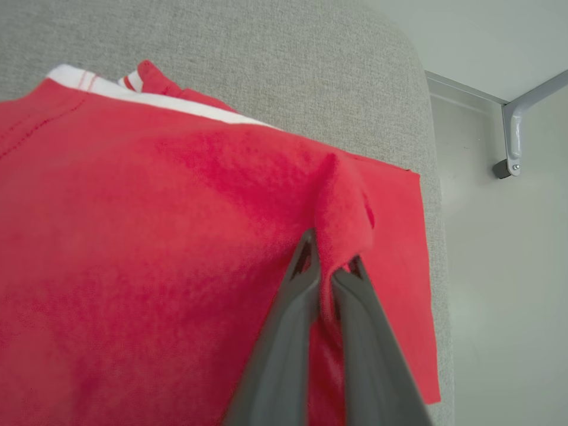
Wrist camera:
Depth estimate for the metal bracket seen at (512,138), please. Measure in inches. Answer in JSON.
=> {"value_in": 27.4}
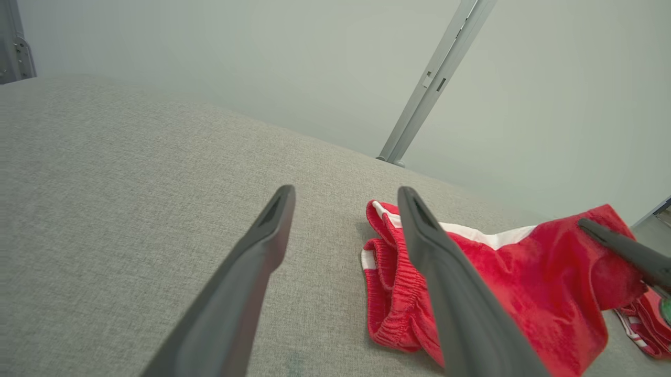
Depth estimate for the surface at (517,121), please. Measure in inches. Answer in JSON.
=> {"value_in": 28.1}
